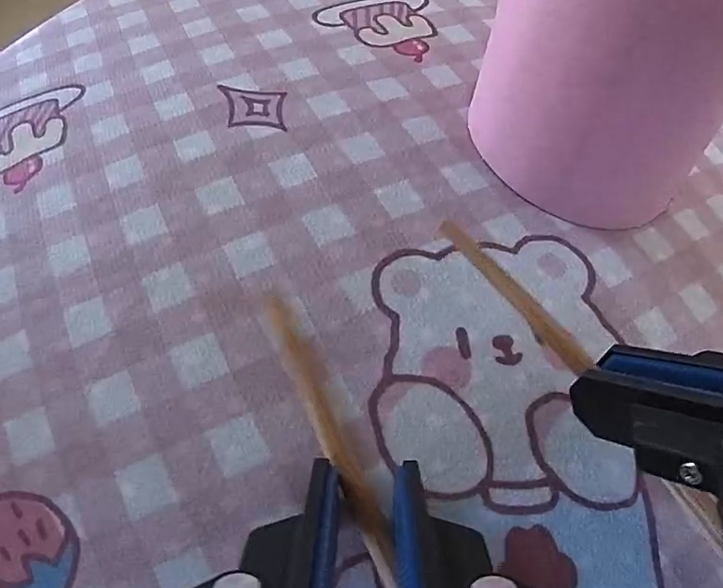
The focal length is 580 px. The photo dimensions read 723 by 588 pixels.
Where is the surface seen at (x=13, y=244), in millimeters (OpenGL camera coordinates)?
(-104, 17, -152)

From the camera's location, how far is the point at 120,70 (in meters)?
0.198

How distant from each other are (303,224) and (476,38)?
0.417 ft

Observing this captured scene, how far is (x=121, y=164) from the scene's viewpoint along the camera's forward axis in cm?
17.1

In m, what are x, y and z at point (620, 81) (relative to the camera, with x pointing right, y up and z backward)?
(0.066, 0.055, -0.131)

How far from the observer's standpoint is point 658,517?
0.126 metres

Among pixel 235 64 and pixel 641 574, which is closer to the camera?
pixel 641 574

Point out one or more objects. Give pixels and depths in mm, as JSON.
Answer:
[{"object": "pink cup", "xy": [627, 45], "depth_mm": 123}, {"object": "checked tablecloth", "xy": [82, 358], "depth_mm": 135}]

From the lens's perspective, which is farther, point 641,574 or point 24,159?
point 24,159

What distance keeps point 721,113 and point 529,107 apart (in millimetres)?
58

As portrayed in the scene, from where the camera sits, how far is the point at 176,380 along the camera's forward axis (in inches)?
5.29

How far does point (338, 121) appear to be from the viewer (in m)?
0.188

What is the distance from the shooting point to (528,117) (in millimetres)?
160

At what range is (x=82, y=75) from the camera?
0.641ft

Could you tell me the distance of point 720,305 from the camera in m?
0.164

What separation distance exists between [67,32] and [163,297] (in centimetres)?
15.5

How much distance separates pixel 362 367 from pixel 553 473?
0.054 m

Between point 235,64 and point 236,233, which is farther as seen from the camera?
point 235,64
